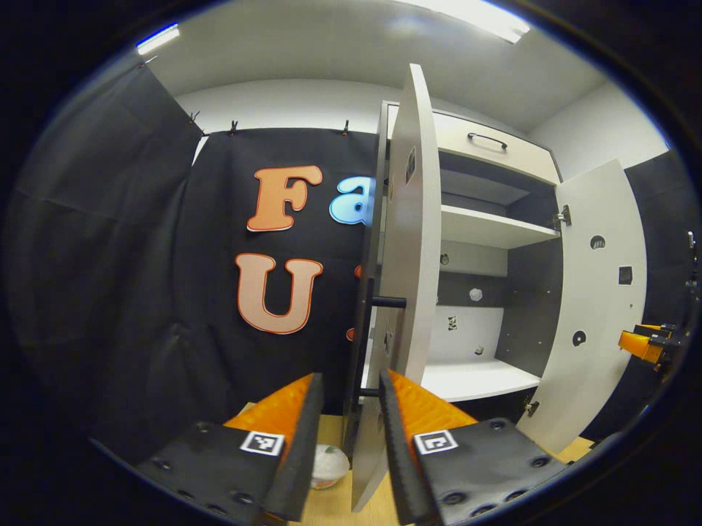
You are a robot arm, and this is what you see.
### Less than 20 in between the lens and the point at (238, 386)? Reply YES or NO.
YES

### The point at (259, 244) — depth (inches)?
Roughly 8.7 in

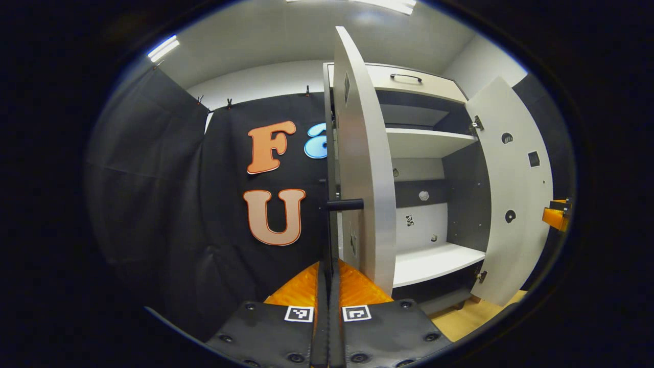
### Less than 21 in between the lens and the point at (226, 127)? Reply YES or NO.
YES

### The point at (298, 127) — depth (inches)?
Roughly 8.5 in

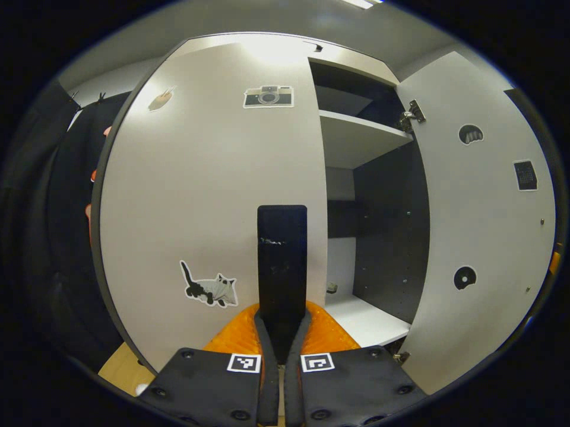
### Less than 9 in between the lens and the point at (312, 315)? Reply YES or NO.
YES

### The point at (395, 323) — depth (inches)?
Roughly 12.1 in

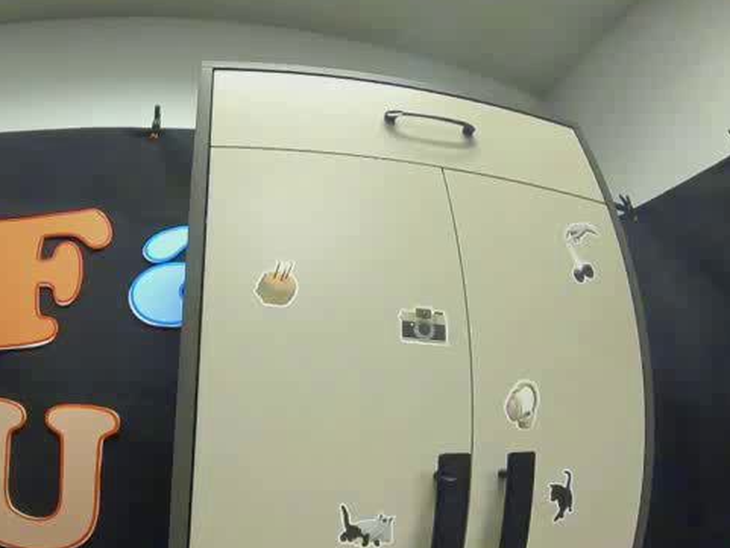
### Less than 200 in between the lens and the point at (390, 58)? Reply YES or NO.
YES

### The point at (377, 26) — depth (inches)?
Roughly 85.6 in

